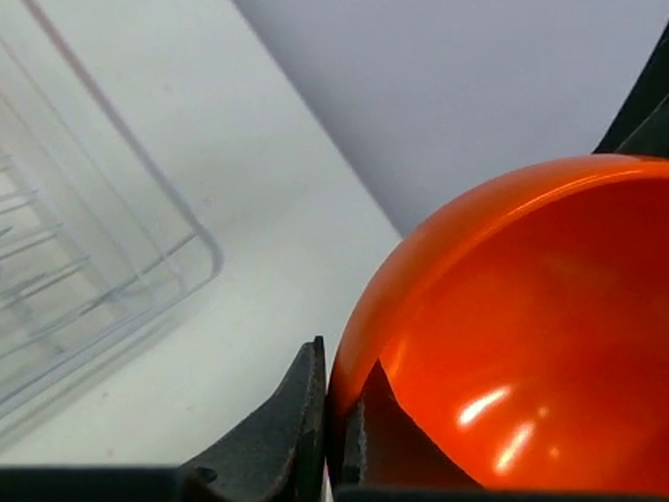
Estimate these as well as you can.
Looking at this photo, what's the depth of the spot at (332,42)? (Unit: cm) ~81.8 cm
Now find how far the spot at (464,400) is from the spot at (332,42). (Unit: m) ~0.721 m
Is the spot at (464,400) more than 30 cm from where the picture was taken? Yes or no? no
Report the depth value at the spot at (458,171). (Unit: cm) ~80.8 cm
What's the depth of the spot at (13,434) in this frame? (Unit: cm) ~39.2 cm
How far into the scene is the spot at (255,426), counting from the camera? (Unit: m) ~0.095 m
